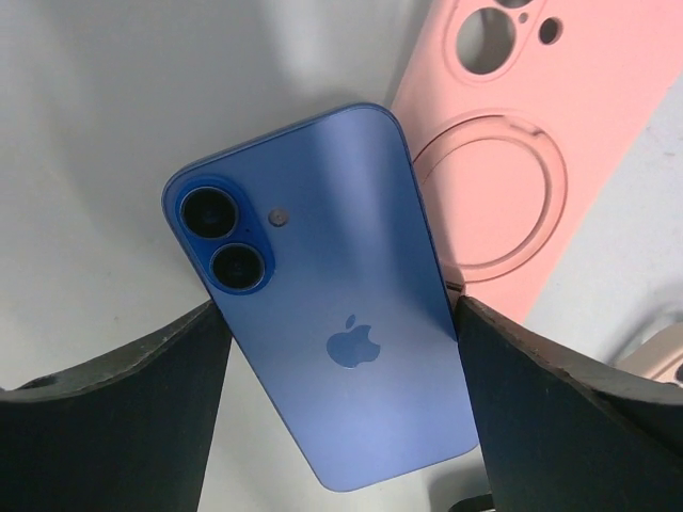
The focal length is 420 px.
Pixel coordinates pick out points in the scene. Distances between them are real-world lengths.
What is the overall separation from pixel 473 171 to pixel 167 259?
0.10 metres

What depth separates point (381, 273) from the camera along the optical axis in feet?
0.41

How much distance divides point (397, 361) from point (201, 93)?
0.336 feet

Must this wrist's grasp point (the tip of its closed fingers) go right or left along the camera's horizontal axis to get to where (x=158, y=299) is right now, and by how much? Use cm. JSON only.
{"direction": "left", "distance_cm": 6.3}

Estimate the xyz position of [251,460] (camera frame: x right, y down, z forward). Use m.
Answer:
(-0.041, 0.087, 0.178)

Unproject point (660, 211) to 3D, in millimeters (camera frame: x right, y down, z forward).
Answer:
(112, -17, 148)

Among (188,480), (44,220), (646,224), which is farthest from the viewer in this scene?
(646,224)

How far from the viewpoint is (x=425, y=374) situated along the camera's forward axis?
144mm

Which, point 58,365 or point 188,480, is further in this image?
point 58,365

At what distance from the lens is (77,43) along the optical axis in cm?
11.0

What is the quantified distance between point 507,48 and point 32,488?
135mm

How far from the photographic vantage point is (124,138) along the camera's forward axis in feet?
0.40

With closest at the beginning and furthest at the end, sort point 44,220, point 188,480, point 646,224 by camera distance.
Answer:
1. point 188,480
2. point 44,220
3. point 646,224

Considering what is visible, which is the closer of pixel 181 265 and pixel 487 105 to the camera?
pixel 487 105

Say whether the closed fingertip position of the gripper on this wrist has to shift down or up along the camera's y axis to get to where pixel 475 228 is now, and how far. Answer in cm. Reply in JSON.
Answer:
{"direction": "up", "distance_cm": 2.6}

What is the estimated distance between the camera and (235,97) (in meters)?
0.12

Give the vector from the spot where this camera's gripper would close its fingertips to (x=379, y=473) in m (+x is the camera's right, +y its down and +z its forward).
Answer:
(0.014, 0.068, 0.014)

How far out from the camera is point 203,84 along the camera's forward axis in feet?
0.38

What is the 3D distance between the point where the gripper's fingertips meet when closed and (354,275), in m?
0.03

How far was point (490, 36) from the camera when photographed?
0.11 m

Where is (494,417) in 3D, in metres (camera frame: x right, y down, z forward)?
(0.039, 0.042, 0.109)

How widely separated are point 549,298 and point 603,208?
0.04 m

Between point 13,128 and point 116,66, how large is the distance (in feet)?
0.12

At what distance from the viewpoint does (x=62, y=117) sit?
4.61 inches

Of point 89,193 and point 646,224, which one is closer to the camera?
point 89,193

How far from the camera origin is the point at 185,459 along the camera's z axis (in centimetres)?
10.4

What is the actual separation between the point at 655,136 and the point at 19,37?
191 millimetres
